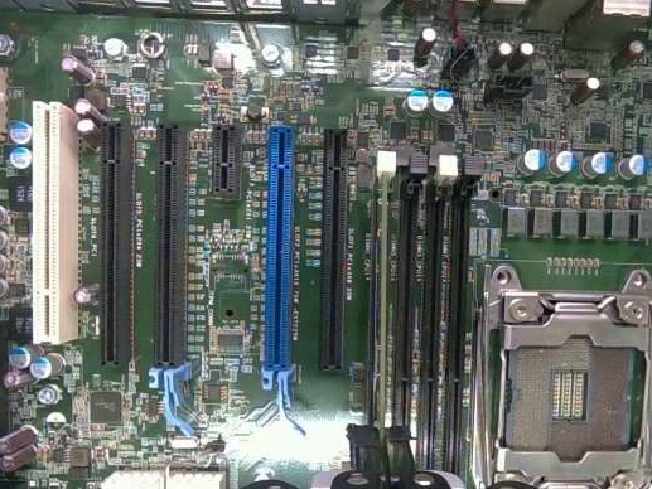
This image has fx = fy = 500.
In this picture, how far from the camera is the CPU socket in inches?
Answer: 7.8
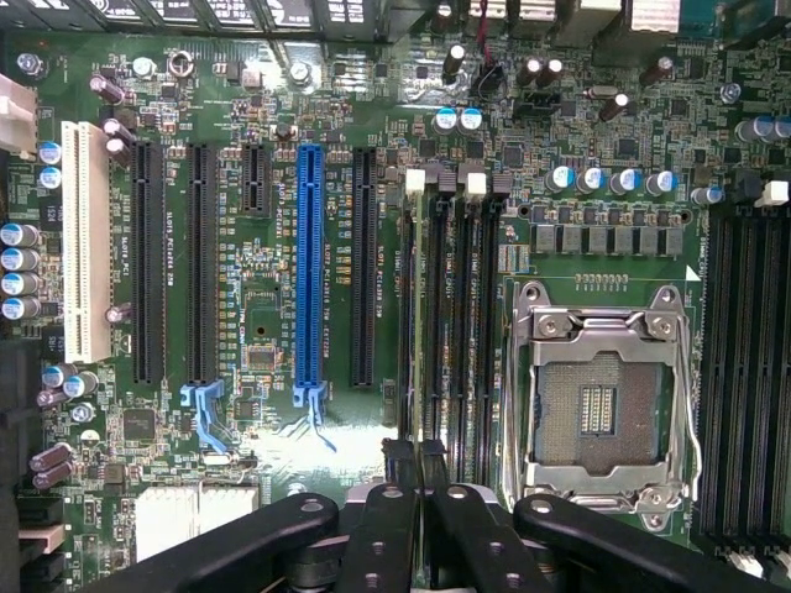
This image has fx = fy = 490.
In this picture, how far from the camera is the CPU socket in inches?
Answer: 7.8
